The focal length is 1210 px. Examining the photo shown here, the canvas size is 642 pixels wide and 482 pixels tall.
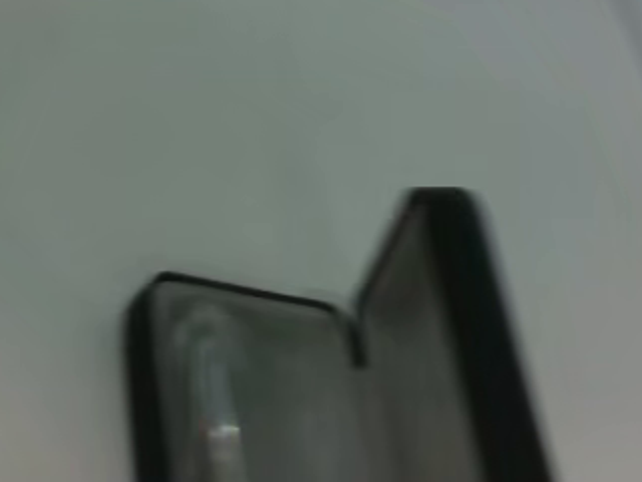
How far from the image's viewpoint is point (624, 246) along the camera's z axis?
469 mm

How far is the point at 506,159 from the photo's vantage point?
446 mm

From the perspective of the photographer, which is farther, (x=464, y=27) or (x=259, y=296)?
(x=464, y=27)

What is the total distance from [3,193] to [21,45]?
5.0 centimetres

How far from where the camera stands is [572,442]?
39.6cm

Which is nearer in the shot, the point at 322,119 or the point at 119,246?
the point at 119,246

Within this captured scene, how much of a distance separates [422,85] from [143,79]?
124mm

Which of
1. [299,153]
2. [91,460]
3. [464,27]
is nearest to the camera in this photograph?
[91,460]

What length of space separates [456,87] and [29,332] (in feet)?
0.715

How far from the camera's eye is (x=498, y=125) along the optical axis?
454 mm

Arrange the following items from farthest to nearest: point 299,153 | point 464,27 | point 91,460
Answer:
point 464,27, point 299,153, point 91,460

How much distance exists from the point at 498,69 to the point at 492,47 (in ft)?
0.034

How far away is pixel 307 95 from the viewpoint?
0.393 meters

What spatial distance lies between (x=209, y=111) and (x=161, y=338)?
90mm

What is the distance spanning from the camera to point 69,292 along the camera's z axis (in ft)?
0.970

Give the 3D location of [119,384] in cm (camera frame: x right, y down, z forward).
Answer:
(-4.9, 3.5, 29.3)

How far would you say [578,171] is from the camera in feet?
1.553

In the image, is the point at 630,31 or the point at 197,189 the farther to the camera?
the point at 630,31

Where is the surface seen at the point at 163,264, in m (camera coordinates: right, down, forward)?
(-0.042, 0.006, 0.320)

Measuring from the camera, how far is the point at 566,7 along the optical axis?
53.0 cm

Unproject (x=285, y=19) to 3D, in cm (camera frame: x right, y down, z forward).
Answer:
(-1.2, -7.4, 40.5)

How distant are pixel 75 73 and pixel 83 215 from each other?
0.046m

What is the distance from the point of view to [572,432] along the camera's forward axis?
398 mm
